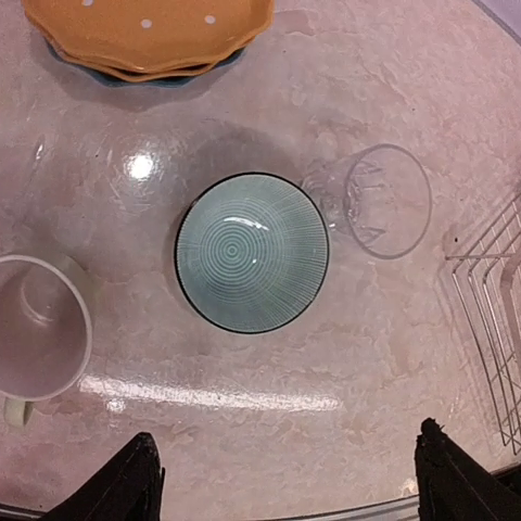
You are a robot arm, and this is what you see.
Which direction, right or left, would a camera pan that heads toward the mug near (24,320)?
left

Which gripper side, right or left, should face away from the mug for a sideways push, as the camera sees it?
right

